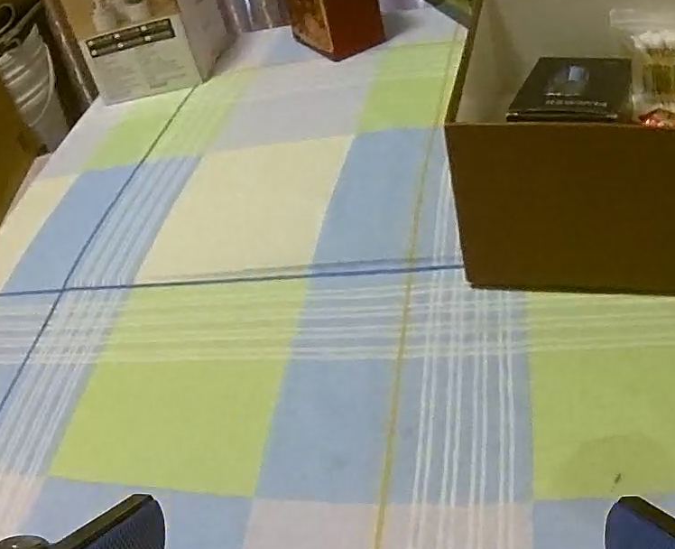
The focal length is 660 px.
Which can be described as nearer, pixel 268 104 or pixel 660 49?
pixel 660 49

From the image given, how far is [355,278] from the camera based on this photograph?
45.9 centimetres

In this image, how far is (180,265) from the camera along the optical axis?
0.514 metres

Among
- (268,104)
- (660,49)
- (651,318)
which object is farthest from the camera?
(268,104)

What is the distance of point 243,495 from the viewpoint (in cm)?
35.0

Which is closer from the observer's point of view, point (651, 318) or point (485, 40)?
point (651, 318)

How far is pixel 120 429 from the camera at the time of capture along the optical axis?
407mm

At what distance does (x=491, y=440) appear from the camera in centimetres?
34.0

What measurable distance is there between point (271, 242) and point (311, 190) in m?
0.064

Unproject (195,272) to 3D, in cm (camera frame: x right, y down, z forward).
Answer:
(-10.7, -0.3, 50.4)

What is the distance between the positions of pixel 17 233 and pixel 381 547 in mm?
489

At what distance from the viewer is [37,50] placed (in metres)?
1.522

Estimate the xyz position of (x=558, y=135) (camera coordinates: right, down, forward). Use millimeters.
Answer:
(112, -73, 330)

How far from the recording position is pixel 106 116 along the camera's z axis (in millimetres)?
751

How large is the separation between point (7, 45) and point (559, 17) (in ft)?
4.484

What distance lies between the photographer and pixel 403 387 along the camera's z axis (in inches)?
15.00

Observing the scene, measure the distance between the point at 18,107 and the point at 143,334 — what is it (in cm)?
128.4
